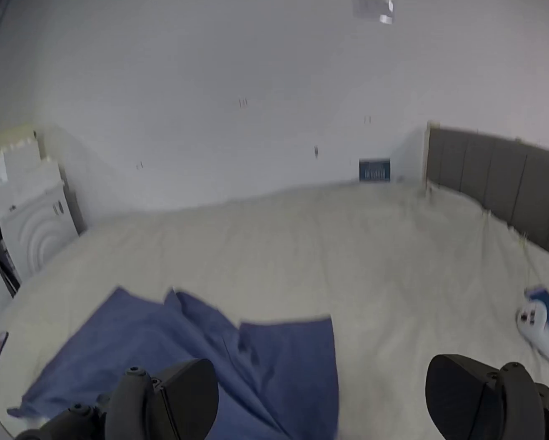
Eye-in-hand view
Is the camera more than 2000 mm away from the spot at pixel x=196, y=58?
no
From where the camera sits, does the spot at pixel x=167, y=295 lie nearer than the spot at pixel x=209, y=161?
yes
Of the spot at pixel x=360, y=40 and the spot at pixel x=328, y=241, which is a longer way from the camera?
The spot at pixel x=360, y=40 is further away.
